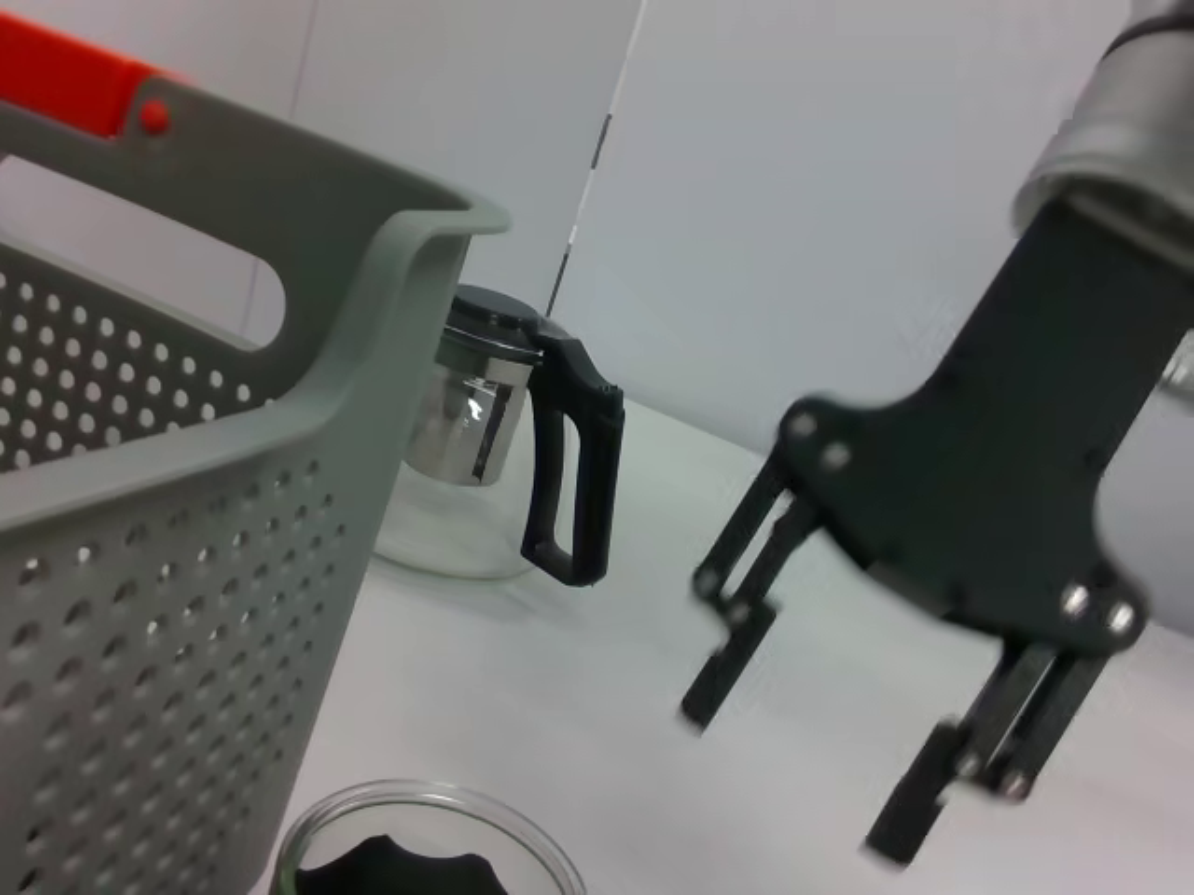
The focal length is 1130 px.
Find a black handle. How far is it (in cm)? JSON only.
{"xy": [569, 386], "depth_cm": 48.2}
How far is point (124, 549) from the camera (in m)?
0.179
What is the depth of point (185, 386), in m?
0.325
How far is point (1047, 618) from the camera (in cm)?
24.9
